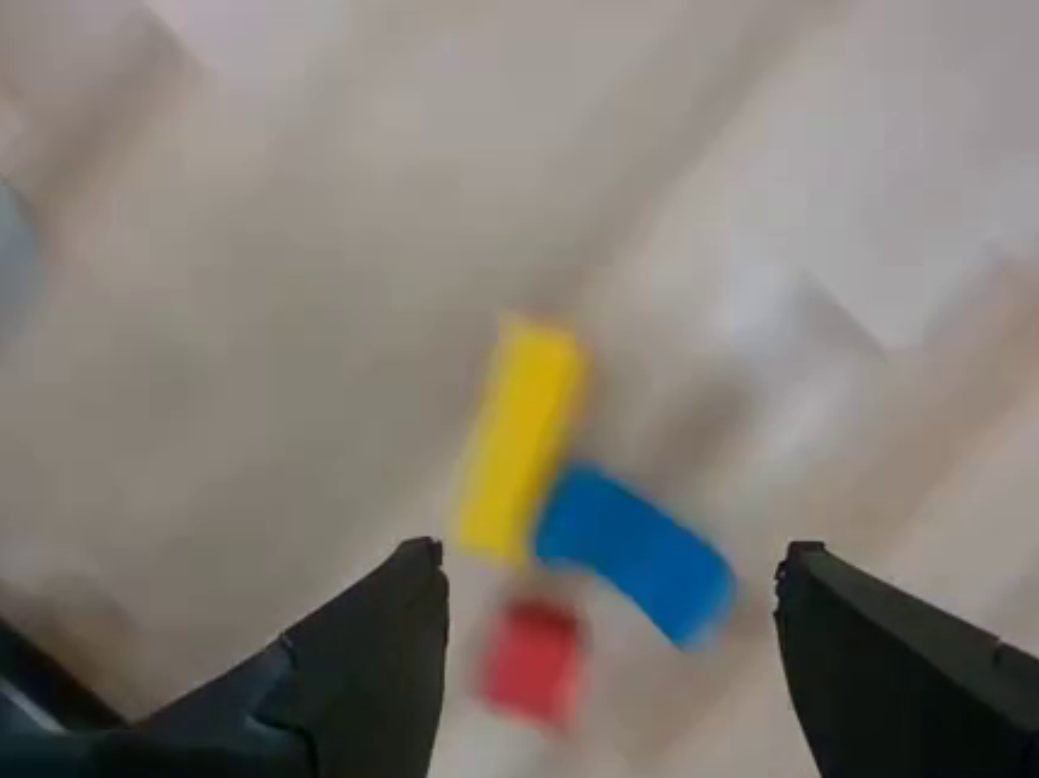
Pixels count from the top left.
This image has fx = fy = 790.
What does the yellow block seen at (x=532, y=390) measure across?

0.030 m.

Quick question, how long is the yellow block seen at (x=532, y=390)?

0.076 m.

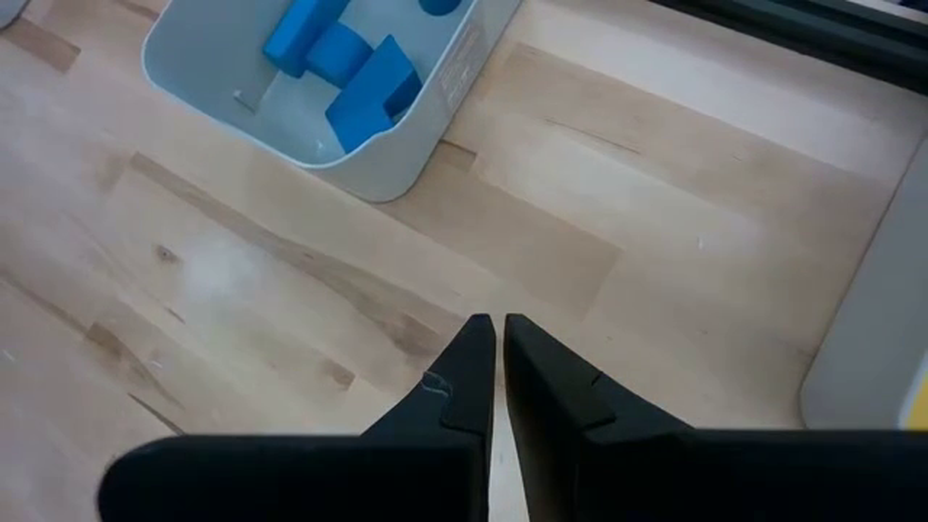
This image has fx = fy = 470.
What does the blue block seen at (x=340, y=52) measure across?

0.032 m.

